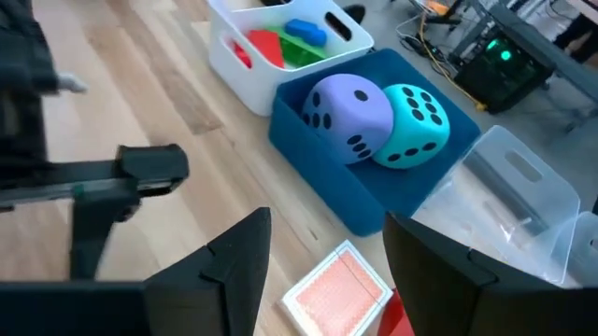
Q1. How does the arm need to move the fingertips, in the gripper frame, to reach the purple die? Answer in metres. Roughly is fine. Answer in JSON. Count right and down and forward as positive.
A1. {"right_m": 0.04, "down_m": 0.00, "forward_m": 0.22}

